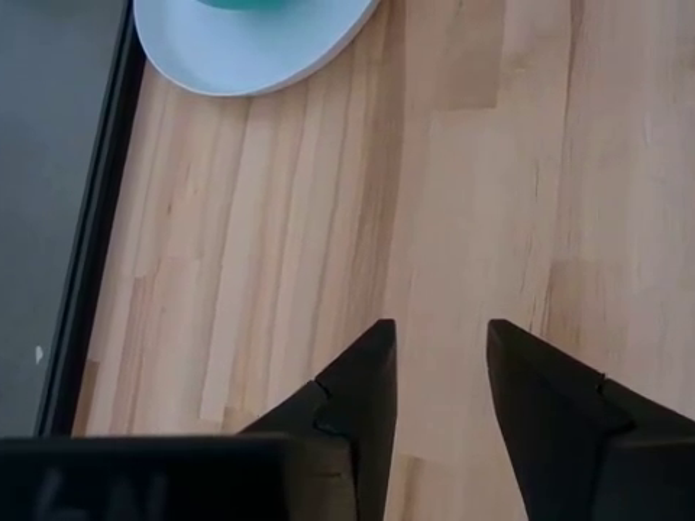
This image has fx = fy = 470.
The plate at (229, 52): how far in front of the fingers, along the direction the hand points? 350 mm in the pointing direction.
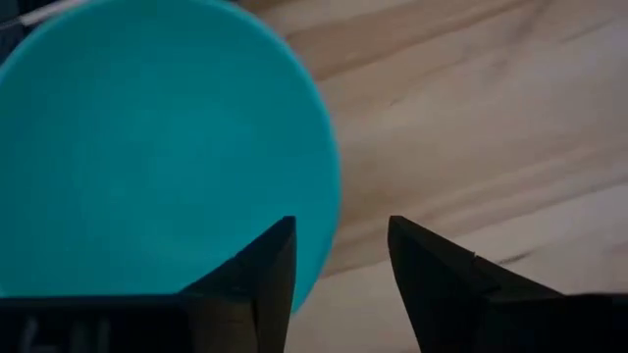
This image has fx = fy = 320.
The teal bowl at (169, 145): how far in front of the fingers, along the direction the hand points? 88 mm in the pointing direction.
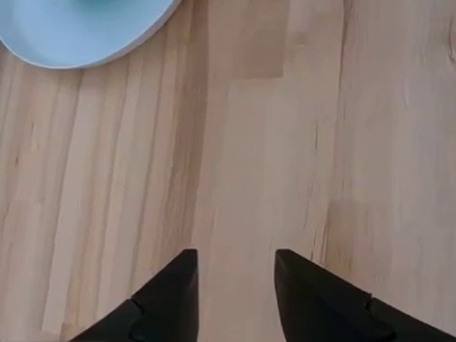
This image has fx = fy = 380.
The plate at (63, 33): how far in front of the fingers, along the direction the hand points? 352 mm in the pointing direction.
